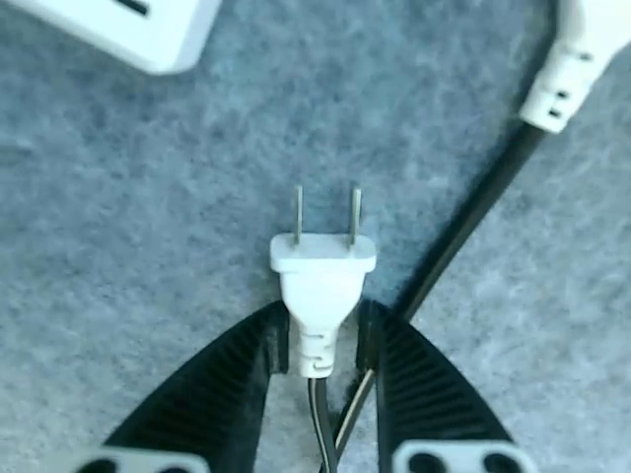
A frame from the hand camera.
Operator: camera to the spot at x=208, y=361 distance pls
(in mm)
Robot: Somewhere near 98 millimetres.
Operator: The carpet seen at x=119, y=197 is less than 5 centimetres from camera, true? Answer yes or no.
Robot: no
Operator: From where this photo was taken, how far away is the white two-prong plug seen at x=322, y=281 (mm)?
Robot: Looks like 102 millimetres.
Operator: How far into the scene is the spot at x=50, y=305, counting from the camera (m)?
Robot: Approximately 0.122 metres.
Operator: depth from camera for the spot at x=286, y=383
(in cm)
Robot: The camera is 13.3 centimetres from the spot at x=286, y=383.
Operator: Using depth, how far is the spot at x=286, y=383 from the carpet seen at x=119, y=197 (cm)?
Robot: That's roughly 7.0 centimetres.
